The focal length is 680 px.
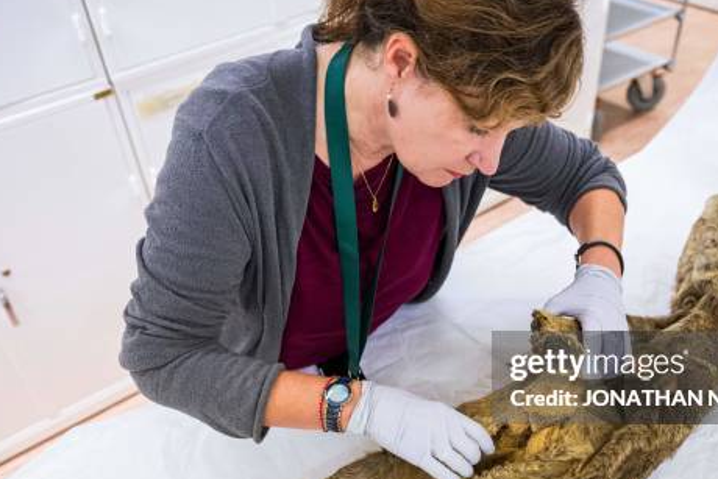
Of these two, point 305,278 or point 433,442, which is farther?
point 305,278

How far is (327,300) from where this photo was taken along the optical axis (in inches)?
50.5

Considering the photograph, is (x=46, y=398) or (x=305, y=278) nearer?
(x=305, y=278)

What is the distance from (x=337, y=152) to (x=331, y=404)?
401 millimetres

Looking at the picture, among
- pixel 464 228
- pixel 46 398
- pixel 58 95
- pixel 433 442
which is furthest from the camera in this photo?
pixel 46 398

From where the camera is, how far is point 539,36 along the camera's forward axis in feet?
2.78

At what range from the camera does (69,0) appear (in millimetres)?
1628

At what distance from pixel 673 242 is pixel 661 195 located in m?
0.20

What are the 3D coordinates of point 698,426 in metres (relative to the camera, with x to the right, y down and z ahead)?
(0.62, 0.34, 1.19)

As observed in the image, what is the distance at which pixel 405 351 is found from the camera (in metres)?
1.44

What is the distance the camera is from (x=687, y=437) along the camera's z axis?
115 cm

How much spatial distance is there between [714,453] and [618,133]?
2507mm

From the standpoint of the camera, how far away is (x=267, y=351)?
1.25m

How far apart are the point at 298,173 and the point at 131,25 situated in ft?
2.97

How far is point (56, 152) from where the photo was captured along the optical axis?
1772mm

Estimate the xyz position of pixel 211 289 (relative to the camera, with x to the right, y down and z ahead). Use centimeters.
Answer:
(-22, 8, 104)

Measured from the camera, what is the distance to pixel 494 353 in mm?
1395

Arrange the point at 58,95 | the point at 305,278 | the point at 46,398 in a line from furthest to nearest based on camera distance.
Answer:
the point at 46,398 → the point at 58,95 → the point at 305,278

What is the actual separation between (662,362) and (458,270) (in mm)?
557

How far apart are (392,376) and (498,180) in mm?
475

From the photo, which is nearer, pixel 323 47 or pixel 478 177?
pixel 323 47

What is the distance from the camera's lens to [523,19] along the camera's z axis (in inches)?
33.0

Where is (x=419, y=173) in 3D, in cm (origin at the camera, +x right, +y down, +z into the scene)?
(9, -10, 107)
